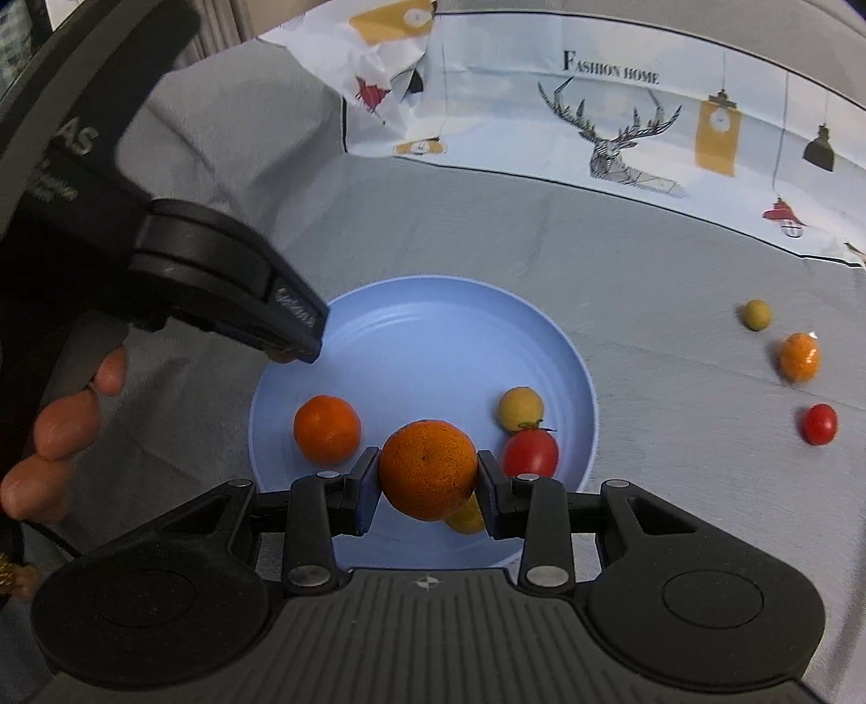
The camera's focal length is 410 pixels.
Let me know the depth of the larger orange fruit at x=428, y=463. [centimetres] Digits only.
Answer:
11.7
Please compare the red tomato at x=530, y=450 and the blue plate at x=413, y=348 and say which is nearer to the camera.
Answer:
red tomato
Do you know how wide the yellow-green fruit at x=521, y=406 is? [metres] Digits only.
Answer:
0.025
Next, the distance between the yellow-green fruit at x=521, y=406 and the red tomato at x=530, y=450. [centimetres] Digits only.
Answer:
2.7
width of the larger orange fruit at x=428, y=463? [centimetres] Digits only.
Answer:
3.0
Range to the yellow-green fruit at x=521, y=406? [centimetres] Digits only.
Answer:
21.3
